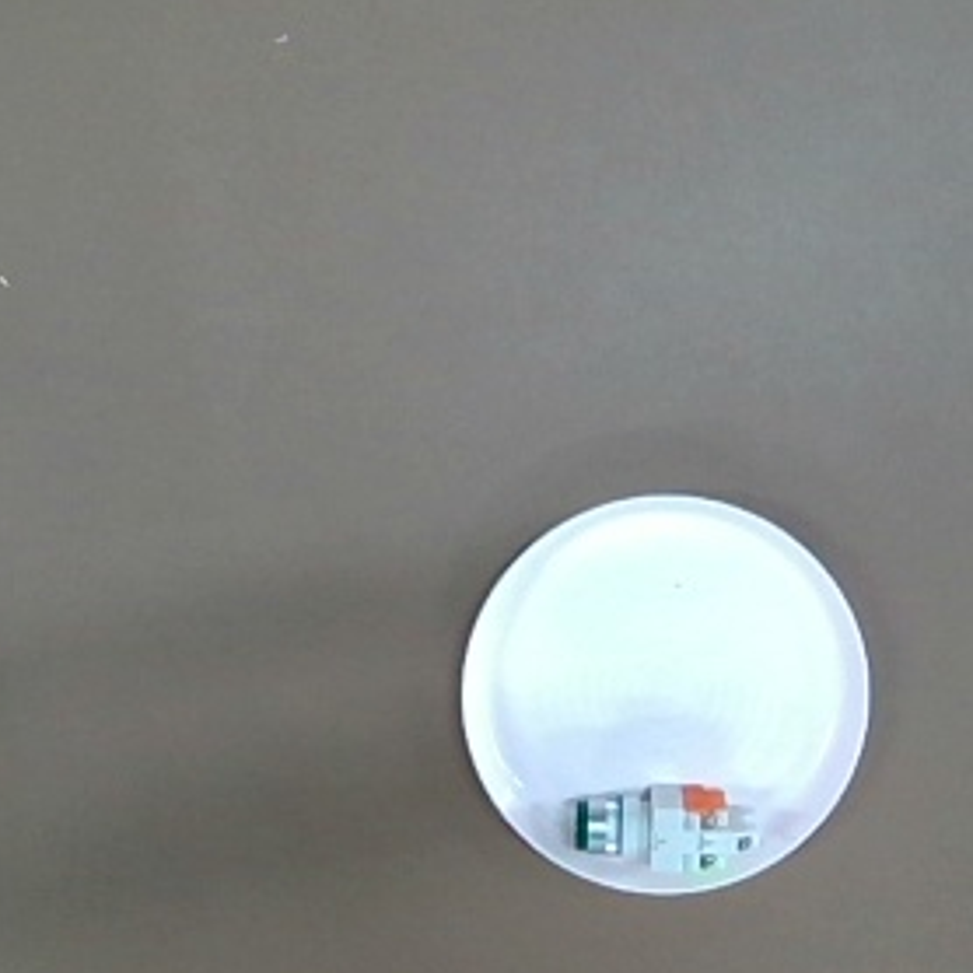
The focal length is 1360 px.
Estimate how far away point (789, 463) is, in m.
0.620
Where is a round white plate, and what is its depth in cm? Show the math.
Location: (666, 638)
Opposite edges: (484, 785), (844, 605)
Size in pixels = √((844 − 484)² + (785 − 605)²) = 402 px
Physical size ≈ 18.4 cm
Depth = focal length × physical size ÷ size in pixels = 1360 × 18.4 ÷ 402 = 62.2 cm
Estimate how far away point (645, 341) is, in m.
0.616
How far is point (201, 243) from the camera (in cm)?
61.4
